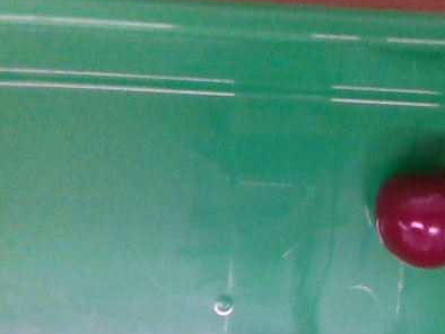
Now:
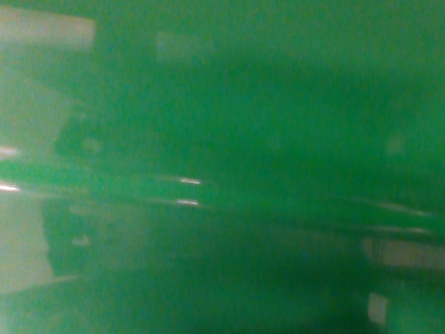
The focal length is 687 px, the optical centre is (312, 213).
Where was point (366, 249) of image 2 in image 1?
[442, 113]
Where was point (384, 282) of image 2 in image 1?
out of view
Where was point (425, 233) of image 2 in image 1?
out of view
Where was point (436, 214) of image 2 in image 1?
out of view
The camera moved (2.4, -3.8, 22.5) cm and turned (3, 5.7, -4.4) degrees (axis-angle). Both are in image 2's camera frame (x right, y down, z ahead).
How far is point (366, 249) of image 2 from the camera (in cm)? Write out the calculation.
Same point in image 1: (442, 113)
Lens distortion: small
Corrected for the turn = (442, 113) rotated by (-3, -5.7, 4.4) degrees = (378, 158)
Parallax in y = 158 - 249 = -91 px
Pixels from centre = 158 - 213 = -55 px
Depth = (focal length * move down - pixels from centre * move ahead) / parallax = (687 * (-3.8) - (-55) * 22.5) / (-91) = (-2610.6 - (-1237.5)) / (-91) = -1373.1 / (-91) = 15.1 cm
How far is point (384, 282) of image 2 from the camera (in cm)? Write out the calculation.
Same point in image 1: out of view, so can't triangulate
Depth by eye ≈ 15.1 cm
